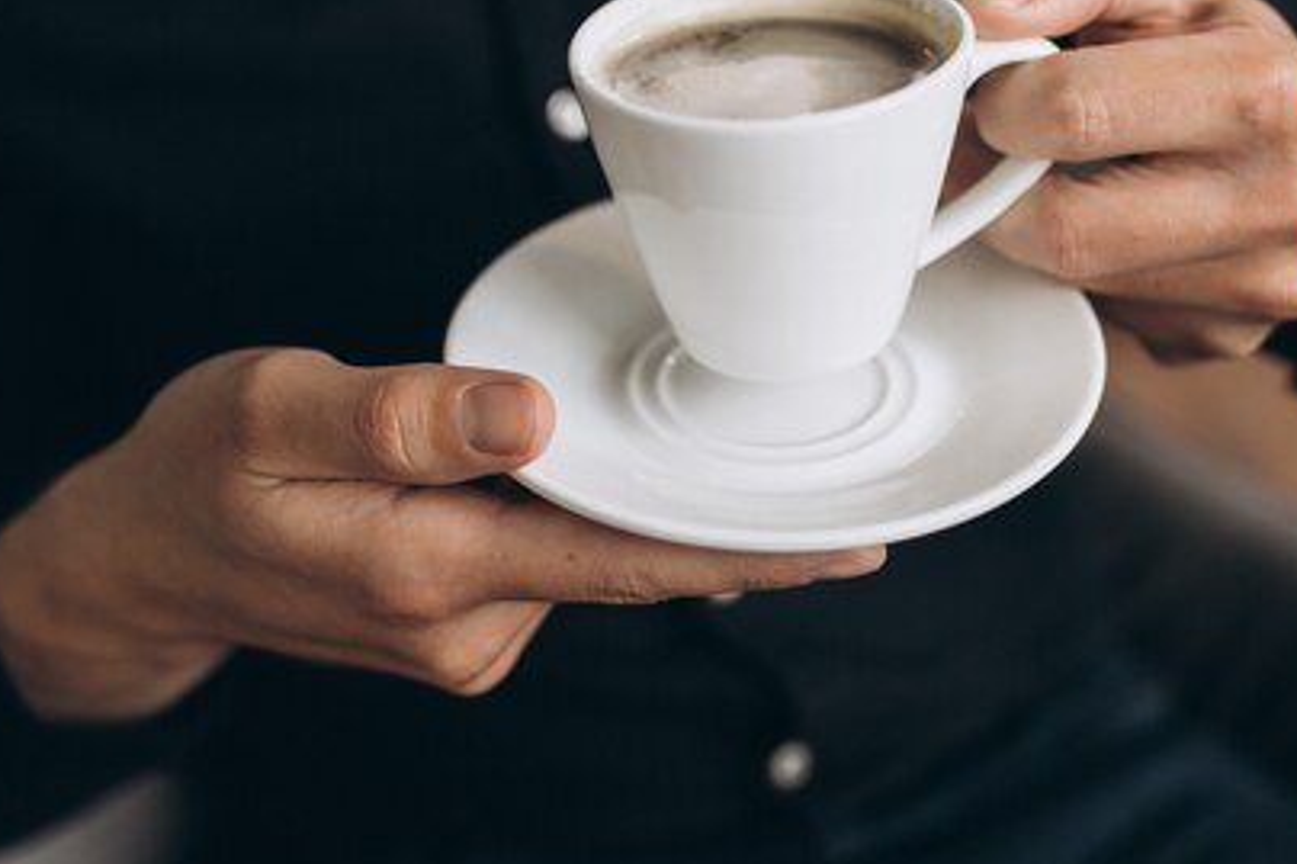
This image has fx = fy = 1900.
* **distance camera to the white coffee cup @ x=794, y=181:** 0.39 m
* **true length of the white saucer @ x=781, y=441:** 0.14 m
